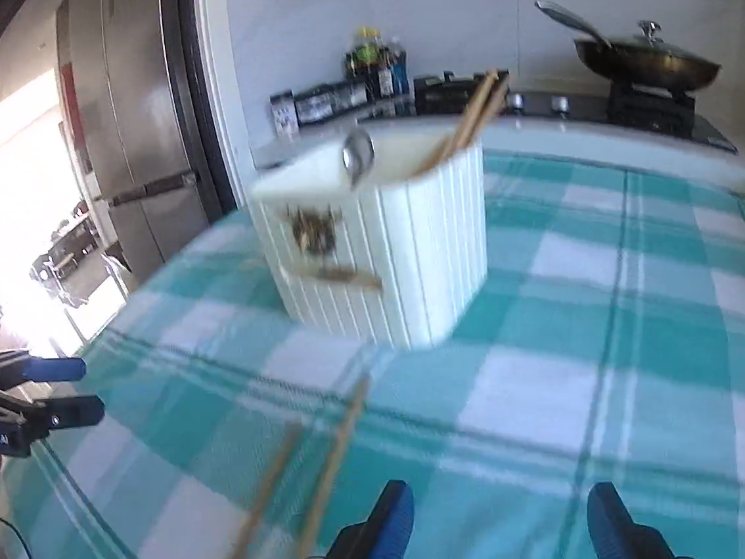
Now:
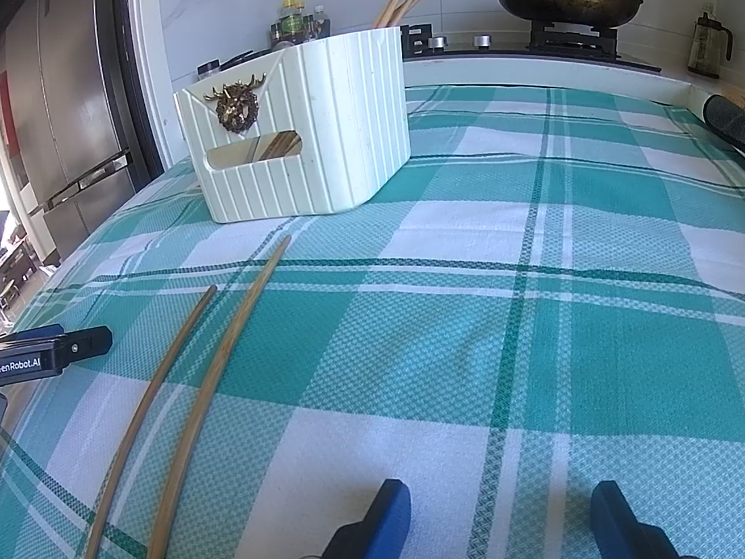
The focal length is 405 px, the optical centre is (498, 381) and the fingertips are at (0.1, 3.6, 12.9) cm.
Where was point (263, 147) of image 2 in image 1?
[341, 274]
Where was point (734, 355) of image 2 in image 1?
out of view
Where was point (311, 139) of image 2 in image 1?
[392, 283]
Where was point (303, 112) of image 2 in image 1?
[384, 257]
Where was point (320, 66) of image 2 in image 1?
[401, 216]
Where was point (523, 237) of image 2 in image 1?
[588, 417]
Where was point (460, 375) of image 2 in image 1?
out of view
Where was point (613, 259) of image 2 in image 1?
[665, 450]
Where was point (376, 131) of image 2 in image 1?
[455, 269]
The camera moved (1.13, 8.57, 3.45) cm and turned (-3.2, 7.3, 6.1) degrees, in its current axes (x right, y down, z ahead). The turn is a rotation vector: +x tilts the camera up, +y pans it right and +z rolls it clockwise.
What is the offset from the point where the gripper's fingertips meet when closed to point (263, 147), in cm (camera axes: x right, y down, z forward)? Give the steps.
Same point in image 1: (341, 274)
Lens distortion: too large to triangulate
Estimated depth ≈ 20.7 cm
Right of the camera ≈ -16.0 cm
Down from the camera ≈ -15.9 cm
Offset = (right, down, depth) - fingertips = (-16.0, -15.9, 20.7) - (0.1, 3.6, 12.9) = (-16.1, -19.5, 7.8) cm
Between the fingers? no
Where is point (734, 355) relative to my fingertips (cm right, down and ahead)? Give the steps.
Same point in image 1: out of view, so can't triangulate
Estimated depth ≈ 16.2 cm
Right of the camera ≈ 10.8 cm
Down from the camera ≈ -1.2 cm
Offset = (right, down, depth) - fingertips = (10.8, -1.2, 16.2) - (0.1, 3.6, 12.9) = (10.7, -4.8, 3.3) cm
Between the fingers? no
